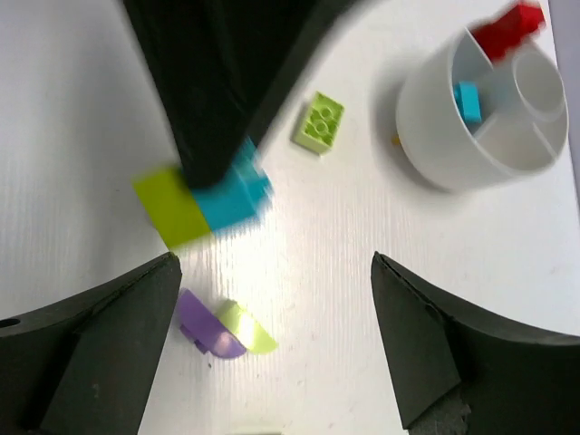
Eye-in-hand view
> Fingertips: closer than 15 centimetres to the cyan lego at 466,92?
No.
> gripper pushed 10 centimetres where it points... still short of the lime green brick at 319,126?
Yes.
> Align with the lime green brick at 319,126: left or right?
right
